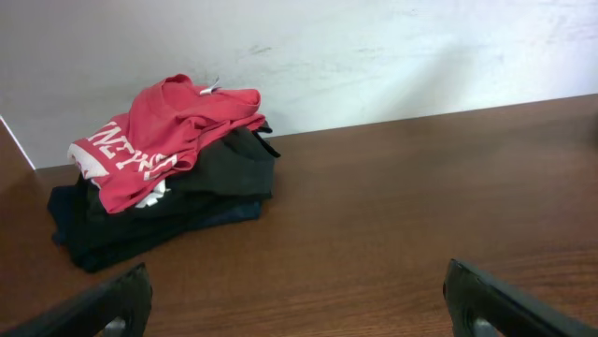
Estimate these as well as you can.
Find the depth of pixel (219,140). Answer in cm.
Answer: 39.1 centimeters
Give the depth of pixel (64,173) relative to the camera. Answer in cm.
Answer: 61.2 centimeters
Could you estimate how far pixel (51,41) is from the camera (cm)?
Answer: 53.3 centimeters
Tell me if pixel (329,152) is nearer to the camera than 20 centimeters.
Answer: nope
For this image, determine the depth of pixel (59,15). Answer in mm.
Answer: 515 millimeters
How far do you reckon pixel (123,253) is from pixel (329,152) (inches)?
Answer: 13.6 inches
